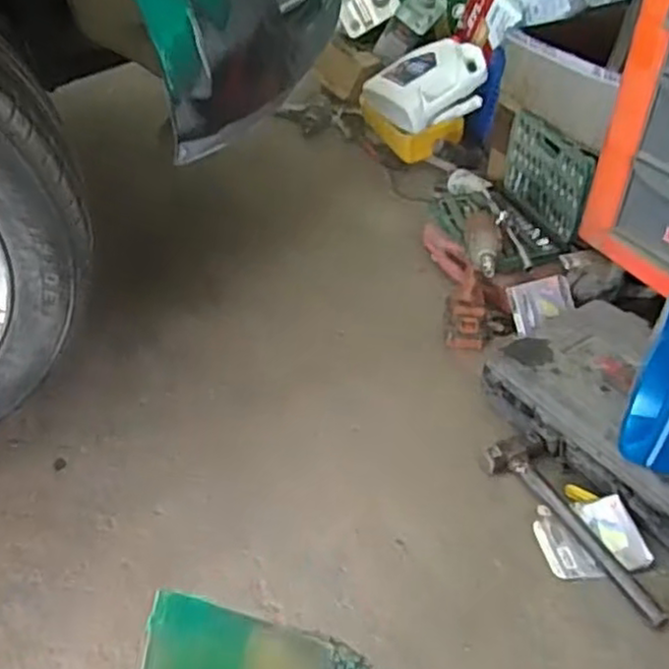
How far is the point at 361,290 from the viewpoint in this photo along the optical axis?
1446mm

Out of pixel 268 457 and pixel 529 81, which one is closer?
pixel 268 457

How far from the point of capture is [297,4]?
0.951 metres

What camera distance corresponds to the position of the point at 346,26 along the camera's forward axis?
1.921m

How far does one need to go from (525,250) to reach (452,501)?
22.72 inches

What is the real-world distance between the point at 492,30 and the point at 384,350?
942mm

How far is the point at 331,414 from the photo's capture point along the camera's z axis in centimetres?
117.9

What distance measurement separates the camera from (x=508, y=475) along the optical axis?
1120mm

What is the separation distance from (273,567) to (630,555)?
513 mm

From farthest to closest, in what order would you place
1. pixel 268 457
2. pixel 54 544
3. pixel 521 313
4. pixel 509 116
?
pixel 509 116, pixel 521 313, pixel 268 457, pixel 54 544

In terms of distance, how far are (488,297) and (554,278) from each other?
12.8cm

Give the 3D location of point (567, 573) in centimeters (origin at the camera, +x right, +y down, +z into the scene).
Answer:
(32.9, 33.7, 99.4)

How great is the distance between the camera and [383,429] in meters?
1.169

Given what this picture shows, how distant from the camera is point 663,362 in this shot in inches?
37.23

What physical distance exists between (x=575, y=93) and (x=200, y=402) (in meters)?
0.903

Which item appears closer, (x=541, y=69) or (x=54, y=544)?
(x=54, y=544)

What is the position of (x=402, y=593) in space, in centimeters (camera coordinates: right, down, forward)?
(9.3, 35.4, 96.0)

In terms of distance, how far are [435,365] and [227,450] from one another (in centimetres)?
41.7

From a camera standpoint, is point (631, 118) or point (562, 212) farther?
point (562, 212)

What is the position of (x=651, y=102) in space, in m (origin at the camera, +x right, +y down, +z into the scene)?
(0.503, -0.367, 1.115)

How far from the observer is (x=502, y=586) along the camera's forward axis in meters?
0.969

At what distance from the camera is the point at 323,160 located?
1.811 meters

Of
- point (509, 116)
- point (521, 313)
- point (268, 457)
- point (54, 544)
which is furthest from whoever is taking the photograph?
point (509, 116)
